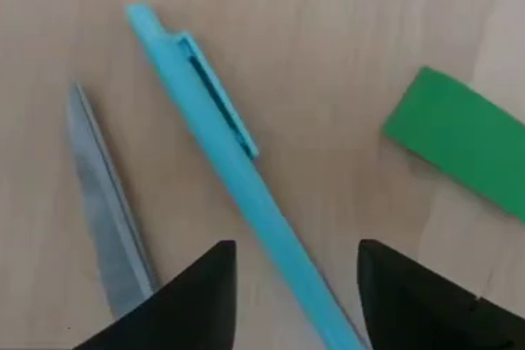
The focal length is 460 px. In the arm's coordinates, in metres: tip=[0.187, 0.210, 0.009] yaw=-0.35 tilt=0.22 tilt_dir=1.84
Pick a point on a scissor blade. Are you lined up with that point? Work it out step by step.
Scissor blade: pixel (111, 228)
Going straight down, the gripper lands at: (297, 236)
Error right in the picture ≈ -0.053 m
Error up in the picture ≈ 0.001 m
Picture right, in the arm's axes = (cos(yaw), sin(yaw)) = (cos(-0.35), sin(-0.35)) = (0.939, -0.343)
Picture up, in the arm's axes = (-sin(yaw), cos(yaw)) = (0.343, 0.939)
Move = error right * picture right + error up * picture up = -0.053 * (0.939, -0.343) + 0.001 * (0.343, 0.939) = (-0.049, 0.019) m
New position = tip + move = (0.187, 0.210) + (-0.049, 0.019) = (0.138, 0.229) m
Length of the move = sqrt((-0.049)^2 + 0.019^2) = 0.053 m
Lined up (within 0.02 m)? 0.053 >= 0.02, so no
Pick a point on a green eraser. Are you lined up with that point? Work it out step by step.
Green eraser: pixel (487, 148)
Going straight down, the gripper lands at: (297, 236)
Error right in the picture ≈ 0.047 m
Error up in the picture ≈ 0.025 m
Picture right, in the arm's axes = (cos(yaw), sin(yaw)) = (cos(-0.35), sin(-0.35)) = (0.939, -0.343)
Picture up, in the arm's axes = (-sin(yaw), cos(yaw)) = (0.343, 0.939)
Move = error right * picture right + error up * picture up = 0.047 * (0.939, -0.343) + 0.025 * (0.343, 0.939) = (0.053, 0.007) m
New position = tip + move = (0.187, 0.210) + (0.053, 0.007) = (0.240, 0.217) m
Length of the move = sqrt(0.053^2 + 0.007^2) = 0.053 m
Lined up (within 0.02 m)? 0.053 >= 0.02, so no
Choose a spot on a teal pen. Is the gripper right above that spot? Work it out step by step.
Teal pen: pixel (237, 165)
Going straight down, the gripper lands at: (297, 236)
Error right in the picture ≈ -0.016 m
Error up in the picture ≈ 0.020 m
Picture right, in the arm's axes = (cos(yaw), sin(yaw)) = (cos(-0.35), sin(-0.35)) = (0.939, -0.343)
Picture up, in the arm's axes = (-sin(yaw), cos(yaw)) = (0.343, 0.939)
Move = error right * picture right + error up * picture up = -0.016 * (0.939, -0.343) + 0.020 * (0.343, 0.939) = (-0.008, 0.024) m
New position = tip + move = (0.187, 0.210) + (-0.008, 0.024) = (0.179, 0.234) m
Length of the move = sqrt((-0.008)^2 + 0.024^2) = 0.025 m
Lined up (within 0.02 m)? 0.025 >= 0.02, so no
